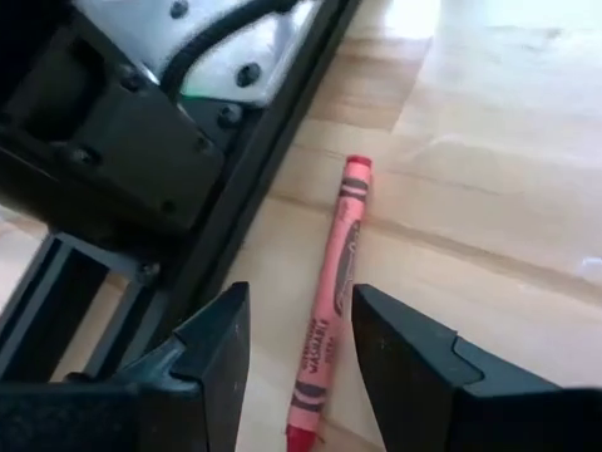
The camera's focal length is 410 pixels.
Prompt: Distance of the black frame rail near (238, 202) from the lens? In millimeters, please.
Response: 131

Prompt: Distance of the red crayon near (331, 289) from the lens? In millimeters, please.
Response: 122

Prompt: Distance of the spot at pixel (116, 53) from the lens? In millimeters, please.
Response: 89

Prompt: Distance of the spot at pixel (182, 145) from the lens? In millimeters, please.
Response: 106

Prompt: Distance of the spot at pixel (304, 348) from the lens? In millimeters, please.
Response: 117

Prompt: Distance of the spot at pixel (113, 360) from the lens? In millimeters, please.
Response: 120

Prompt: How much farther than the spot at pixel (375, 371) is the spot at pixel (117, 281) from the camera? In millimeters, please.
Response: 67

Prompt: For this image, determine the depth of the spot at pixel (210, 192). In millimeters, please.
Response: 121

